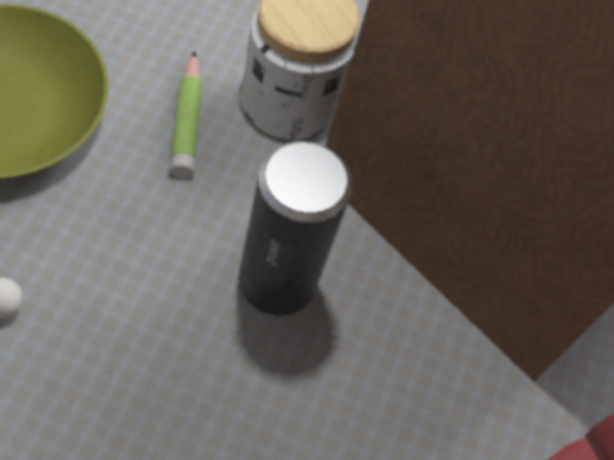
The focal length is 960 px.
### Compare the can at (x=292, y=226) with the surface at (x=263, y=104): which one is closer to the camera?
the can at (x=292, y=226)

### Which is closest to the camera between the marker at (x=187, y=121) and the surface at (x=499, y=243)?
the surface at (x=499, y=243)

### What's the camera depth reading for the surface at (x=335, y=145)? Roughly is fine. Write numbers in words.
sixty-six centimetres

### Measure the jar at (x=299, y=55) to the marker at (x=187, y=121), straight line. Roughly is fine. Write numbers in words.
ten centimetres

